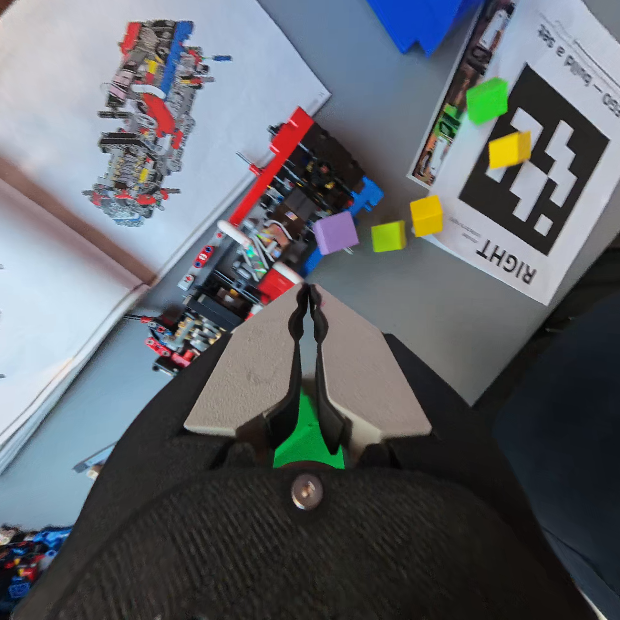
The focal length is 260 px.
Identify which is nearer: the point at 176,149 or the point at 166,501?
the point at 166,501

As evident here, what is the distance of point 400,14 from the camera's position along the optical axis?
220mm

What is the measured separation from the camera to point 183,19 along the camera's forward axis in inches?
8.23

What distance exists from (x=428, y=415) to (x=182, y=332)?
0.207 meters

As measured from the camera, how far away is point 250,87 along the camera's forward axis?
227 mm

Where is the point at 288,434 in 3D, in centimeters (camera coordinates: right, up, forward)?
(-0.6, -3.6, 7.6)

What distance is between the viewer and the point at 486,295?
317mm

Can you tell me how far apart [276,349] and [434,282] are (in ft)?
0.876

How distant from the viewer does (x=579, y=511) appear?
0.242 metres

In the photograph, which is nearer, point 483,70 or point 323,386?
point 323,386

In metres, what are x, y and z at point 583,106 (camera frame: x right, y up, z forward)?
(0.309, 0.231, 0.294)

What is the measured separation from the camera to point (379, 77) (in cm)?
24.9

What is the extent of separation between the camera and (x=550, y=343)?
1.059ft

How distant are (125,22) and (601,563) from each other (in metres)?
0.604

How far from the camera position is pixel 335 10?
23.1 centimetres

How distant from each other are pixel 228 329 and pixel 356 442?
16.6cm

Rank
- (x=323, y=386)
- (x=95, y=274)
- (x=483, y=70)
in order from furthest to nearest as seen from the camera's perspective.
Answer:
1. (x=483, y=70)
2. (x=95, y=274)
3. (x=323, y=386)

